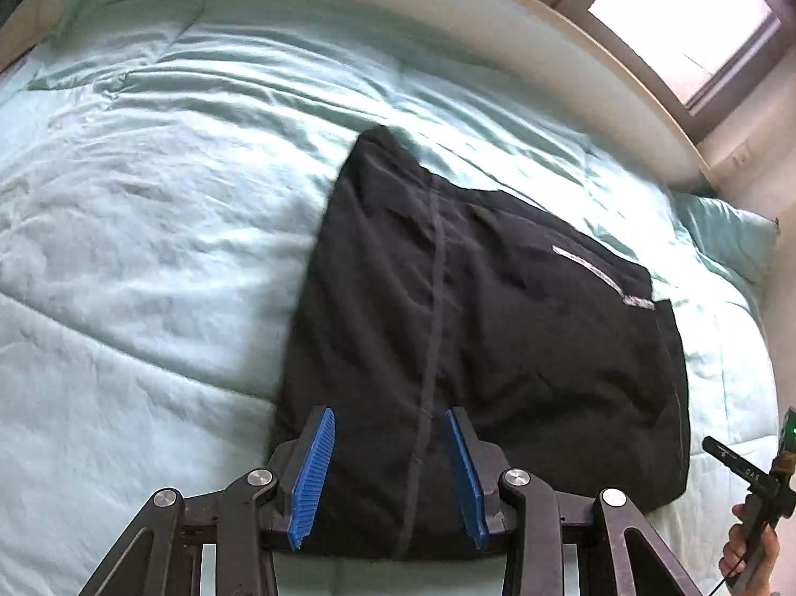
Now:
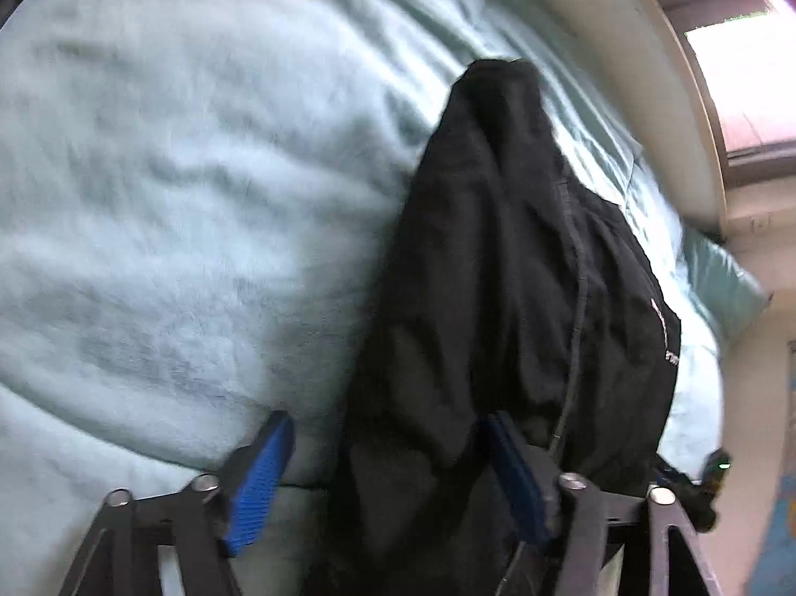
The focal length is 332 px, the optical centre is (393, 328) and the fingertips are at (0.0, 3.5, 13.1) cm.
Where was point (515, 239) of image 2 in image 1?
[379, 235]
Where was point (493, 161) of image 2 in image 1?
[356, 195]
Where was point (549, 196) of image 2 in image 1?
[406, 200]
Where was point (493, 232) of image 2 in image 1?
[361, 237]
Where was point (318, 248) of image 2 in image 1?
[282, 272]
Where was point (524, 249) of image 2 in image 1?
[389, 238]
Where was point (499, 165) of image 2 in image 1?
[360, 196]
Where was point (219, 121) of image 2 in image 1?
[222, 220]
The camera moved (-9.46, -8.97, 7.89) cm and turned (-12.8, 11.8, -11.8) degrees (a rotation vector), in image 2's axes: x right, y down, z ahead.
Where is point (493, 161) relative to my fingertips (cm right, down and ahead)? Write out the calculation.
In image 1: (356, 195)
Lens distortion: too large to triangulate
Depth by eye: about 12.3 cm
Right of the camera: about 4.2 cm
Down from the camera: about -7.0 cm
From the fingertips = (right, down, depth) - fingertips = (4.2, -7.0, 12.3) - (0.0, 3.5, 13.1) = (4.2, -10.5, -0.8) cm
Between the fingers? no
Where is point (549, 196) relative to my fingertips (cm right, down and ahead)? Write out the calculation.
In image 1: (406, 200)
Lens distortion: too large to triangulate
Depth by eye: about 12.7 cm
Right of the camera: about 6.9 cm
Down from the camera: about -5.8 cm
From the fingertips = (right, down, depth) - fingertips = (6.9, -5.8, 12.7) - (0.0, 3.5, 13.1) = (6.9, -9.3, -0.4) cm
Between the fingers? no
